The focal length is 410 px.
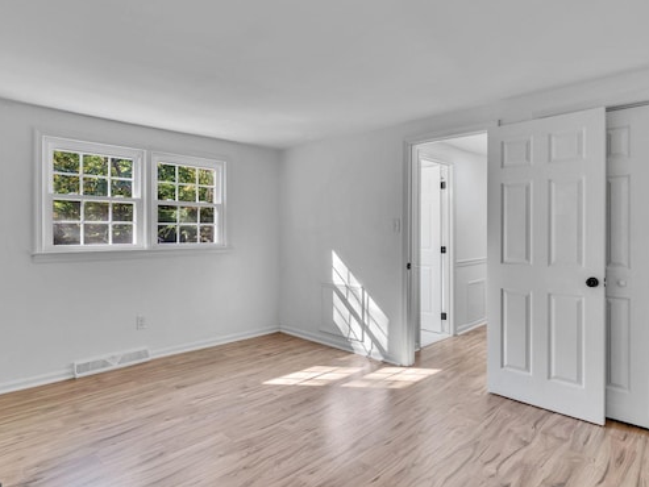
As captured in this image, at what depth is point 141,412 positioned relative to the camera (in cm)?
309

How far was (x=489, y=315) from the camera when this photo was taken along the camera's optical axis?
3.39 meters

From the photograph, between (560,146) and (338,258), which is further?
(338,258)

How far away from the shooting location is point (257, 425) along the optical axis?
2.87 meters

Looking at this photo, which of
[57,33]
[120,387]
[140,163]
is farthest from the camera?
[140,163]

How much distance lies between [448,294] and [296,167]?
98.3 inches

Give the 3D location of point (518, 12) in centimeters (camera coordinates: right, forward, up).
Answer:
(95, 196, 113)

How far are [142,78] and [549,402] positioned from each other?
148 inches

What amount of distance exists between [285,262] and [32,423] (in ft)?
10.1

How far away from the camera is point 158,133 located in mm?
4333

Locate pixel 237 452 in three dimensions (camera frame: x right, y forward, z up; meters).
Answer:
(-0.52, 2.53, -1.26)

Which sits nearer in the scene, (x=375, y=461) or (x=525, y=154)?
(x=375, y=461)

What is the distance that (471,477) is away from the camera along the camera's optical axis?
88.7 inches

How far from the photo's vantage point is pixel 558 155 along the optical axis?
115 inches

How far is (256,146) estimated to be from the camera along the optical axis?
516 centimetres

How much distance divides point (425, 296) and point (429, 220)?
1.00 m

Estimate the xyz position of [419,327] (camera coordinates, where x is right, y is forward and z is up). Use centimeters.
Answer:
(109, 472, -95)

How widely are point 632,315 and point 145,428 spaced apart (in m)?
3.39

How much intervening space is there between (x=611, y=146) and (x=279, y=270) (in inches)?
152

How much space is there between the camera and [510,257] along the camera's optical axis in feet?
10.6

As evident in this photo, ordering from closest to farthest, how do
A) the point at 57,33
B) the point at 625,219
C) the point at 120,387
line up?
1. the point at 57,33
2. the point at 625,219
3. the point at 120,387

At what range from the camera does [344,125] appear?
13.7 feet

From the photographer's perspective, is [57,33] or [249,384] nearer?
[57,33]
